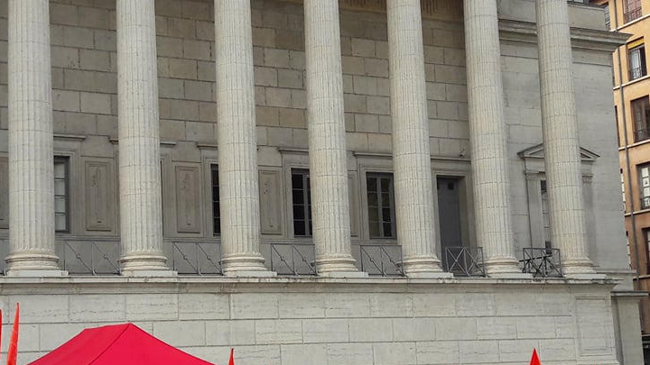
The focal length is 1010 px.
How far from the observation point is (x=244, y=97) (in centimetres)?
2657

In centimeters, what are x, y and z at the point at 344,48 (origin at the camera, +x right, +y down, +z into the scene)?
(62, -438, 3341)

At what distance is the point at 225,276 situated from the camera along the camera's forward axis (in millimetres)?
25409

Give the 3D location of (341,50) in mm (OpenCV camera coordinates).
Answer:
(523, -4251, 33119)

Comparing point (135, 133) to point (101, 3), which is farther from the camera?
point (101, 3)

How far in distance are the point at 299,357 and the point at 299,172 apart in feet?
26.4

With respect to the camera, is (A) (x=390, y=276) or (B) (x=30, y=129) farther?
(A) (x=390, y=276)

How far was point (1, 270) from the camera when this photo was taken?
2688 centimetres

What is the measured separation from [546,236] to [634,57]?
82.0ft

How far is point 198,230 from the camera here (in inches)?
1185

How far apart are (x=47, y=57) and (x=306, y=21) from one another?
7.58 metres

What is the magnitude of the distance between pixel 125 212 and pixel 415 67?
9670 millimetres

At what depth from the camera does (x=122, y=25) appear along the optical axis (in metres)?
25.7

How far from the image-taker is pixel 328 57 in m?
28.0

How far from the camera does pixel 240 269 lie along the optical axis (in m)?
25.6

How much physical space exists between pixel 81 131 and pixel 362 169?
30.1 feet

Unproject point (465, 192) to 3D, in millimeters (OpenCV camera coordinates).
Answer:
(4736, 353, 34508)

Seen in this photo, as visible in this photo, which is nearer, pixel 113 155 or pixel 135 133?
pixel 135 133

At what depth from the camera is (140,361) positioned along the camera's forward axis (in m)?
15.6

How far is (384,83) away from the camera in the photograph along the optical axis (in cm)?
3407

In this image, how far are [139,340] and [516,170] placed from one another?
69.7 feet
